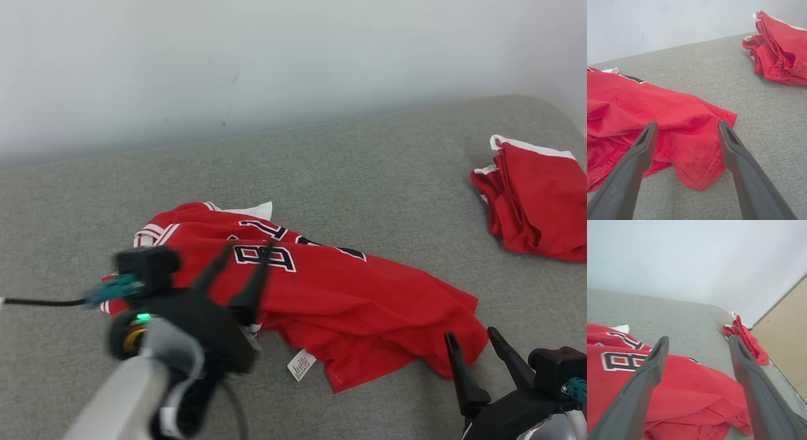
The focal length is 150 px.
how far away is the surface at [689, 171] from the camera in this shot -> 14.5 centimeters
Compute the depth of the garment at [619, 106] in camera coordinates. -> 19.1 centimeters
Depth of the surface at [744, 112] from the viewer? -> 20.5 centimeters
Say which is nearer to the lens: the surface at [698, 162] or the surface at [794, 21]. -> The surface at [698, 162]
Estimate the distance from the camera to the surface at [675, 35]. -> 54.2 centimeters
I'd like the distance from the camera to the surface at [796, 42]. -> 24.6 centimeters
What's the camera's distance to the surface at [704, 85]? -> 25.3 centimeters
